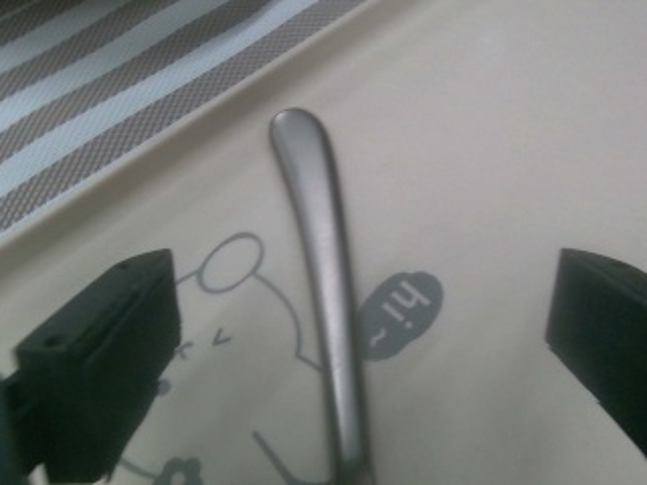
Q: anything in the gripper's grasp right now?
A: no, nothing
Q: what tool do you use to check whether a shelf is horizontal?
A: a spirit level
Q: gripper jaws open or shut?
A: open
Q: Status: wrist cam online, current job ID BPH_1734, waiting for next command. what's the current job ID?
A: BPH_1734
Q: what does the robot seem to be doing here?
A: reaching for a metal utensil
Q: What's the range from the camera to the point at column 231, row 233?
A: 0.133 meters
